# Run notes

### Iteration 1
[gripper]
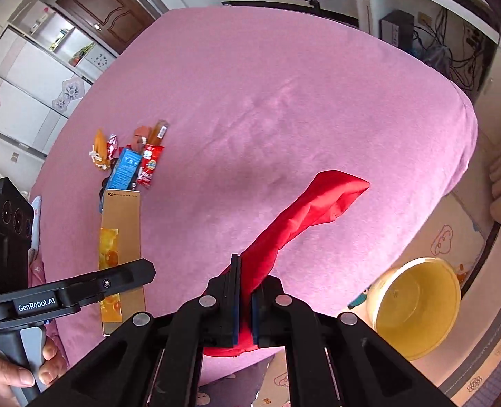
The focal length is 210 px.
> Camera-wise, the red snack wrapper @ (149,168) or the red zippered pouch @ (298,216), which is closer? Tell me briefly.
I'd say the red zippered pouch.

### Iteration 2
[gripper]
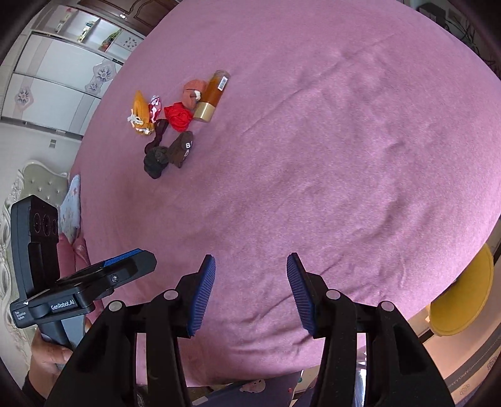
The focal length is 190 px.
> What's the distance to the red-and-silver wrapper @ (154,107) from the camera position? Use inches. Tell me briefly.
Roughly 16.8 inches from the viewpoint.
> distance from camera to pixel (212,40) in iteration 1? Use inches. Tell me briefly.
I'd estimate 21.6 inches.
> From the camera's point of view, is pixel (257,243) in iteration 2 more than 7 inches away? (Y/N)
Y.

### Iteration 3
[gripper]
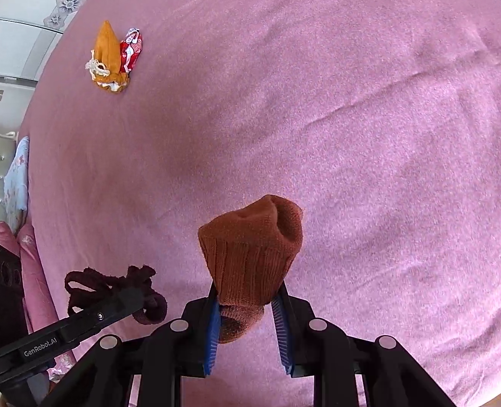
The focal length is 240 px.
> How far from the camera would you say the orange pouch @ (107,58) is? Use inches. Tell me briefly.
Around 10.2 inches.
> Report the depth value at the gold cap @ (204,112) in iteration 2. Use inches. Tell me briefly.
13.0 inches from the camera.
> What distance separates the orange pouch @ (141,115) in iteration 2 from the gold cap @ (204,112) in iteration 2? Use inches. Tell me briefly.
Looks like 8.8 inches.
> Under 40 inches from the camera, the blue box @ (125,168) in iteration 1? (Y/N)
Y.
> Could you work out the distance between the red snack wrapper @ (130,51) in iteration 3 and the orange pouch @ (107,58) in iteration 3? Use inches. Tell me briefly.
About 1.6 inches, straight-line.
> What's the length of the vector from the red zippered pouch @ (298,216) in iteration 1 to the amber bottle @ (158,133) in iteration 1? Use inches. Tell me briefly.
It comes to 18.4 inches.
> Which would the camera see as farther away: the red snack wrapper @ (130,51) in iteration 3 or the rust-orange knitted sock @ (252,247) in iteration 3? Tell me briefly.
The more distant is the red snack wrapper.
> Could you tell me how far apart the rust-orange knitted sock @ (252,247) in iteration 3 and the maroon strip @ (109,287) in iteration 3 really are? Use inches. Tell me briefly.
Estimated: 5.5 inches.
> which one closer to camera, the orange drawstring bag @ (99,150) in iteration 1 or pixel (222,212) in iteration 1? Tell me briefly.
Pixel (222,212) in iteration 1 is closer.
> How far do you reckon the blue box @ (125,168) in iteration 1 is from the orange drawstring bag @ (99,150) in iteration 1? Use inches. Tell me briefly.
About 8.2 inches apart.
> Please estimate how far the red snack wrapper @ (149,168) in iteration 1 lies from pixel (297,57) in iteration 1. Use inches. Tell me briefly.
Around 16.6 inches.
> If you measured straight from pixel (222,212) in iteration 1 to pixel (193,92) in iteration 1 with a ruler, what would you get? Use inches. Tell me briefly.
Around 13.9 inches, point to point.
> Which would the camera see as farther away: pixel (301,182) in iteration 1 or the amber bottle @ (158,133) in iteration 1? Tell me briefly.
Farther: the amber bottle @ (158,133) in iteration 1
